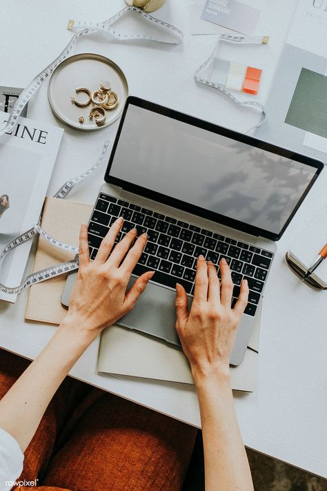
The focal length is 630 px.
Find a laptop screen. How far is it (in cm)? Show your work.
Position in the image: (210, 168)
Opposite edges: (116, 139), (301, 199)
Apparent size = sqrt((301 - 116)^2 + (199 - 139)^2) = 194 px
True size: about 24.5 cm
Depth = focal length * true size / apparent size = 630 * 24.5 / 194 = 79.6 cm
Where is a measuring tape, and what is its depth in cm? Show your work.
Position in the image: (221, 87)
Opposite edges: (225, 34), (247, 132)
Apparent size = sqrt((247 - 225)^2 + (132 - 34)^2) = 100 px
True size: about 14.5 cm
Depth = focal length * true size / apparent size = 630 * 14.5 / 100 = 91.3 cm
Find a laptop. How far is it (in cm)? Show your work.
Position in the image: (196, 208)
Opposite edges: (194, 117), (231, 364)
Apparent size = sqrt((231 - 194)^2 + (364 - 117)^2) = 250 px
True size: about 32.8 cm
Depth = focal length * true size / apparent size = 630 * 32.8 / 250 = 82.7 cm
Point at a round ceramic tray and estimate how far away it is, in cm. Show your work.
Position in the image: (88, 79)
Opposite edges: (52, 110), (118, 66)
Apparent size = sqrt((118 - 52)^2 + (110 - 66)^2) = 79 px
True size: about 10.8 cm
Depth = focal length * true size / apparent size = 630 * 10.8 / 79 = 86.1 cm
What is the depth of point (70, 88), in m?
0.863
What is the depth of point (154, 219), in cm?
84.6
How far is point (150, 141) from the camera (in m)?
0.786
